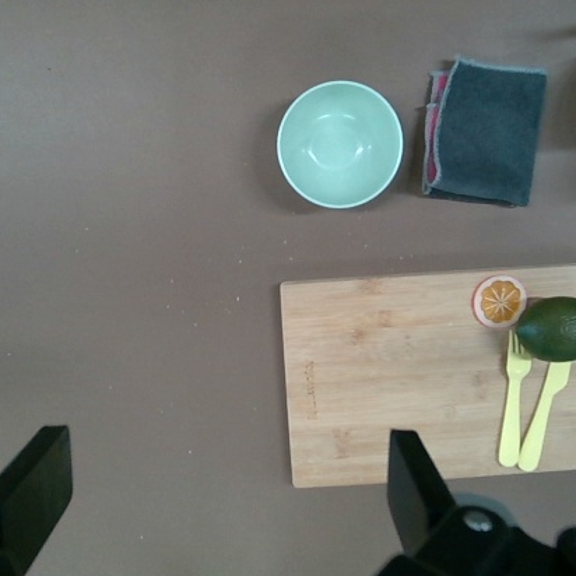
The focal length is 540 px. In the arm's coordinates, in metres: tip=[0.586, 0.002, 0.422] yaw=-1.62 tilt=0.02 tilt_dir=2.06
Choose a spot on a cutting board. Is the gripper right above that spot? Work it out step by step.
Cutting board: at (386, 351)
Spot straight below the gripper: (262, 251)
Gap right in the picture ≈ 0.134 m
Gap up in the picture ≈ -0.109 m
Picture right, in the arm's axes = (cos(yaw), sin(yaw)) = (cos(-1.62), sin(-1.62)) = (-0.049, -0.999)
Picture up, in the arm's axes = (-sin(yaw), cos(yaw)) = (0.999, -0.049)
Move = gap right · picture right + gap up · picture up = 0.134 · (-0.049, -0.999) + (-0.109) · (0.999, -0.049) = (-0.115, -0.129) m
Target = tip + move = (0.586, 0.002) + (-0.115, -0.129) = (0.471, -0.127) m
Distance to move = √((-0.115)² + (-0.129)²) = 0.173 m
Lined up (within 0.02 m)? 0.173 ≥ 0.02, so no
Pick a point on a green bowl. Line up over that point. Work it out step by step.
Green bowl: at (340, 141)
Spot straight below the gripper: (262, 251)
Gap right in the picture ≈ 0.080 m
Gap up in the picture ≈ 0.115 m
Picture right, in the arm's axes = (cos(yaw), sin(yaw)) = (cos(-1.62), sin(-1.62)) = (-0.049, -0.999)
Picture up, in the arm's axes = (-sin(yaw), cos(yaw)) = (0.999, -0.049)
Move = gap right · picture right + gap up · picture up = 0.080 · (-0.049, -0.999) + 0.115 · (0.999, -0.049) = (0.111, -0.086) m
Target = tip + move = (0.586, 0.002) + (0.111, -0.086) = (0.697, -0.084) m
Distance to move = √(0.111² + (-0.086)²) = 0.140 m
Lined up before moving (within 0.02 m)? 0.140 ≥ 0.02, so no
